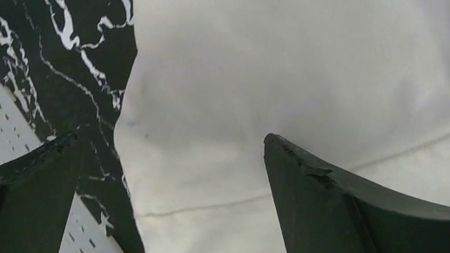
[request] how much left or right till im lined up with the cloth seen at x=294, y=11
[reply] Centering the tool tip on the cloth seen at x=294, y=11 calls for a sideways translation of 0.050 m to the right.
[request] Camera distance of the cloth seen at x=294, y=11?
[reply] The cloth seen at x=294, y=11 lies at roughly 0.140 m from the camera.
